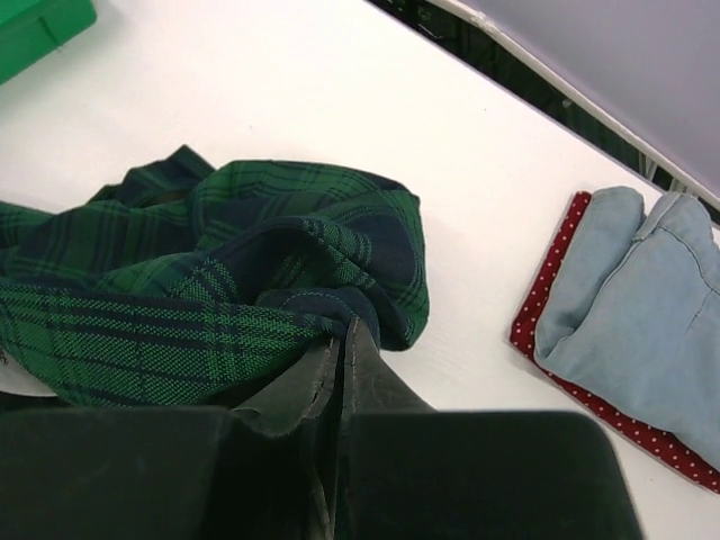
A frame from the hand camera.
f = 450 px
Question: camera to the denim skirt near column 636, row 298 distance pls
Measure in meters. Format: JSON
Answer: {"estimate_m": 0.376}

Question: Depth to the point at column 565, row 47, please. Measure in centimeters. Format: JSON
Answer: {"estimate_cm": 49.2}

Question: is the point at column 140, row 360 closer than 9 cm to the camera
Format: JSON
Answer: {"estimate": false}

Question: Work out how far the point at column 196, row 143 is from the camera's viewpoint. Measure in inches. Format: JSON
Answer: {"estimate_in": 16.0}

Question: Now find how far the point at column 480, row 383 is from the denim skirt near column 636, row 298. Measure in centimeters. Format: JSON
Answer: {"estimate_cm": 15.1}

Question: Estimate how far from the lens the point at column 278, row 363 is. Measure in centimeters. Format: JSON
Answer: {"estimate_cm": 13.8}

